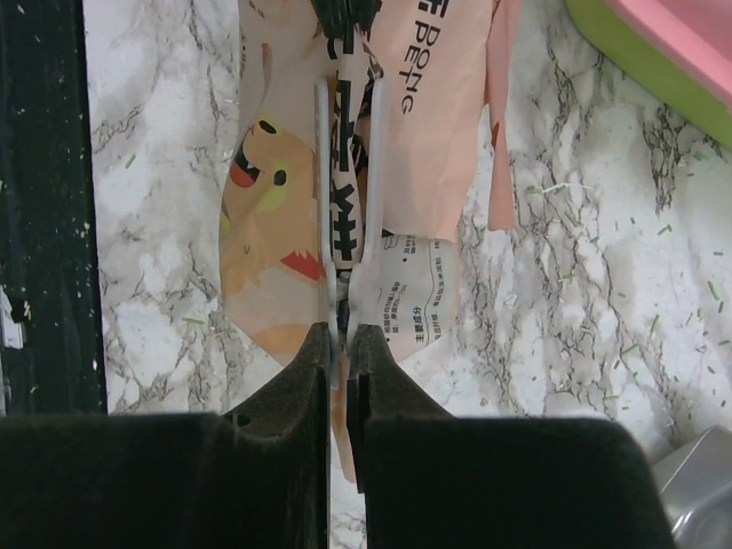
Can you tell if point x=6, y=112 is closer to the camera than point x=332, y=193? no
So how far away from us is point x=494, y=326 in this picture, in cm? Just the number. 30.9
How far away does point x=267, y=367 sit from the point where this was shot, in cm? Just the number. 30.5
Work out how far point x=573, y=92 is from the camera's viewpoint. Report lengths in cm. Just the number. 29.3
